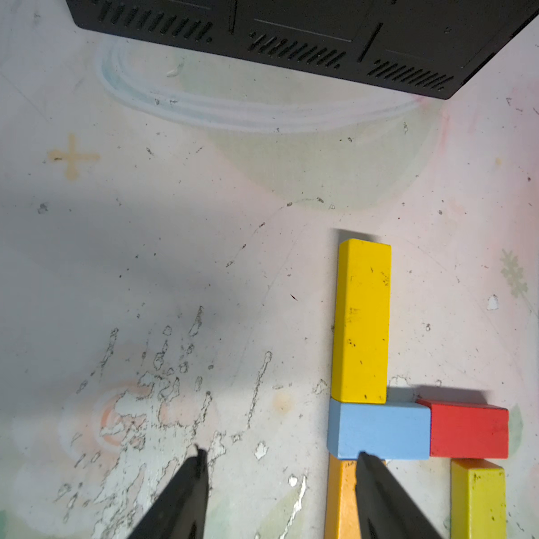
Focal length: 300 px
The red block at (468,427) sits 15 centimetres from the gripper's fingertips.
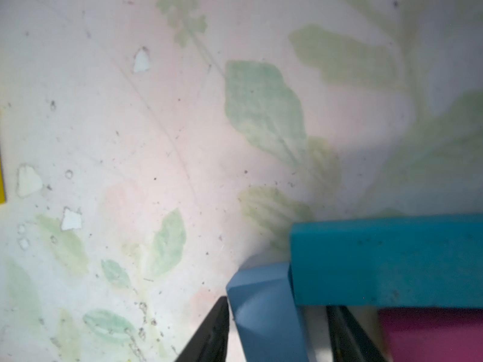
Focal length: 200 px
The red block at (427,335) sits 6 centimetres from the gripper's fingertips.
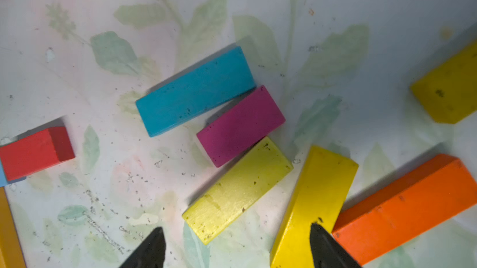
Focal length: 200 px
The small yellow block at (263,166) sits 5 centimetres from the gripper's fingertips.
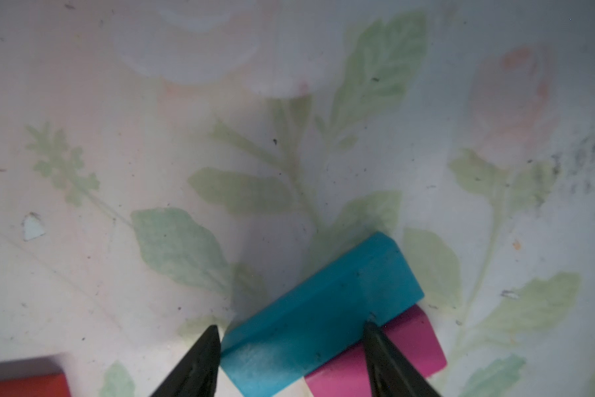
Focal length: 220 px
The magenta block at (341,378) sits 3 centimetres from the gripper's fingertips.
